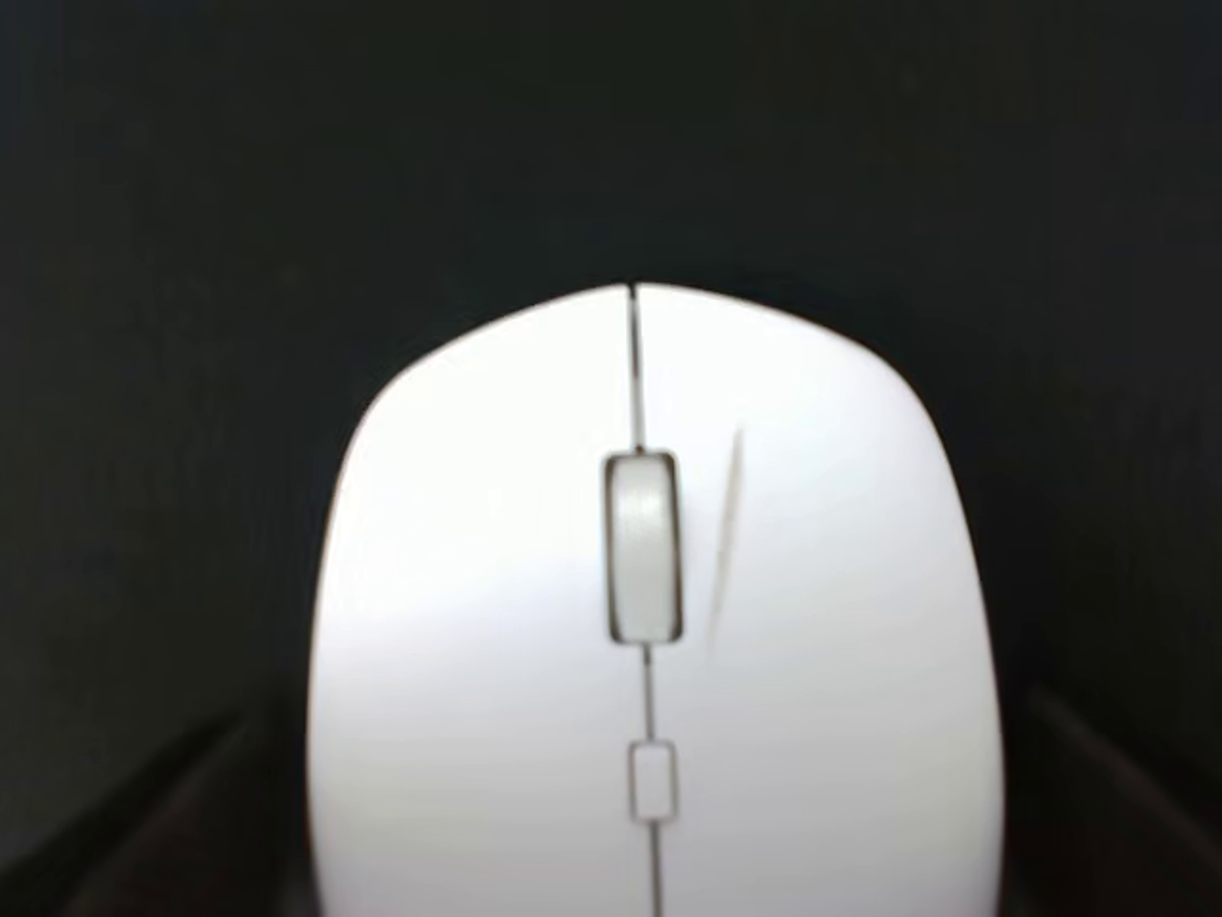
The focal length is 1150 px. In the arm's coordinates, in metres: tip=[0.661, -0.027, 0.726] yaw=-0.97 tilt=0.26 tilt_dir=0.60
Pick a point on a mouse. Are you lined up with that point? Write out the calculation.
Mouse: at (650, 610)
Going straight down, the gripper lands at: (652, 761)
Error right in the picture ≈ -0.001 m
Error up in the picture ≈ 0.023 m
Picture right, in the arm's axes = (cos(yaw), sin(yaw)) = (cos(-0.97), sin(-0.97)) = (0.565, -0.825)
Picture up, in the arm's axes = (-sin(yaw), cos(yaw)) = (0.825, 0.565)
Move = error right * picture right + error up * picture up = -0.001 * (0.565, -0.825) + 0.023 * (0.825, 0.565) = (0.018, 0.014) m
New position = tip + move = (0.661, -0.027) + (0.018, 0.014) = (0.679, -0.013) m
Length of the move = sqrt(0.018^2 + 0.014^2) = 0.023 m
Lined up (within 0.02 m)? 0.023 >= 0.02, so no
